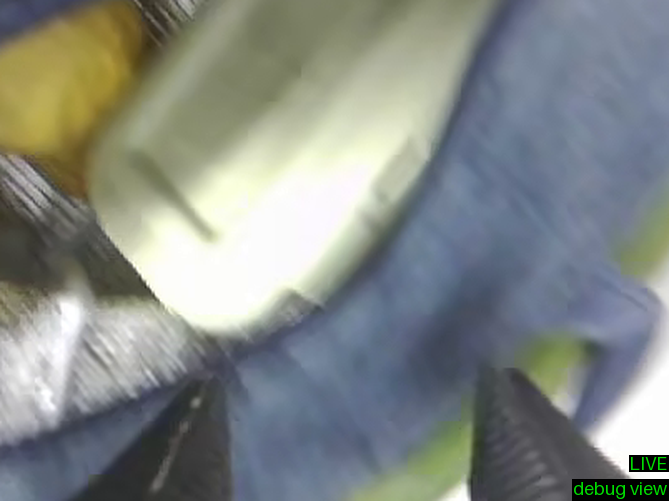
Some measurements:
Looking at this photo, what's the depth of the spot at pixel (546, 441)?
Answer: 9.4 cm
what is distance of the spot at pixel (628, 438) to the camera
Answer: 24.8 cm
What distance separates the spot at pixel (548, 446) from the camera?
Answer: 9.3 cm
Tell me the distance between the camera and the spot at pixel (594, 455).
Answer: 9.2 cm
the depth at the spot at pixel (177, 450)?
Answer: 9.3 cm
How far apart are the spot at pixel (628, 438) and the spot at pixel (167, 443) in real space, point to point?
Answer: 19.1 cm
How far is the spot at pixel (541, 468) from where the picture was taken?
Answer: 8.8 cm
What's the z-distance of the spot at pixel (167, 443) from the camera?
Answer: 9.5 cm
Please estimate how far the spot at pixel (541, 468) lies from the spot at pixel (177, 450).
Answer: 4.1 cm
